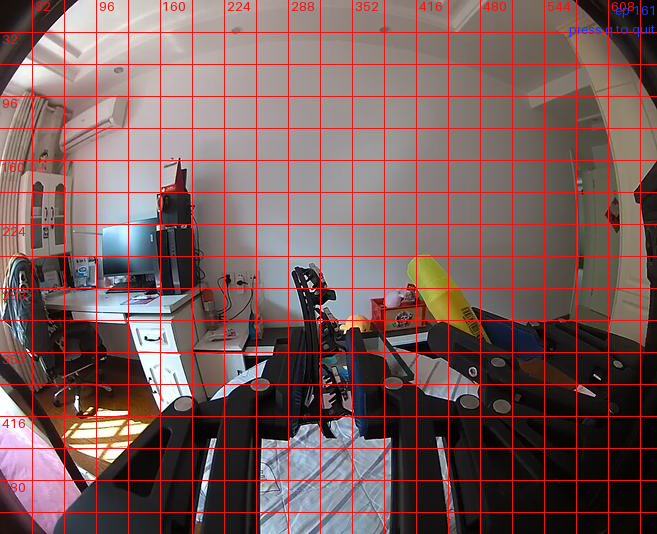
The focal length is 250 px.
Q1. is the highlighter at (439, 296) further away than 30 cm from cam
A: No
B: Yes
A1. A: No

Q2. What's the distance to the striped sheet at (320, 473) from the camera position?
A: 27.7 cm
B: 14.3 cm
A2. A: 27.7 cm

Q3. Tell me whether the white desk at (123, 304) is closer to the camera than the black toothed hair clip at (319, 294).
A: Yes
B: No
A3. B: No

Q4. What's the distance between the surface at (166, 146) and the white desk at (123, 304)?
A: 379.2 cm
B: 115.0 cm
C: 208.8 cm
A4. B: 115.0 cm

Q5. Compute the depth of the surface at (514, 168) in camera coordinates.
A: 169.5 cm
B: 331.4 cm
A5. A: 169.5 cm

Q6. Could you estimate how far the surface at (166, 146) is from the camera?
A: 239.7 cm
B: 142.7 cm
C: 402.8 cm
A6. B: 142.7 cm

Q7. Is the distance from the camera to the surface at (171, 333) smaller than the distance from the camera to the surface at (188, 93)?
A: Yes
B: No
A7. A: Yes

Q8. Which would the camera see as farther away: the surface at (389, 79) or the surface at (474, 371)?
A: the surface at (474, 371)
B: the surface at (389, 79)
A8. B: the surface at (389, 79)

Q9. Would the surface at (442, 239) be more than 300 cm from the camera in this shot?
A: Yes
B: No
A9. B: No

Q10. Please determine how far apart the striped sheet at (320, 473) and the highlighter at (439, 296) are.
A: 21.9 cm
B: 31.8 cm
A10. B: 31.8 cm

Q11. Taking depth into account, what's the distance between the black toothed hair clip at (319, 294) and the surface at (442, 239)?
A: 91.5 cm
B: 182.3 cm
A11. B: 182.3 cm

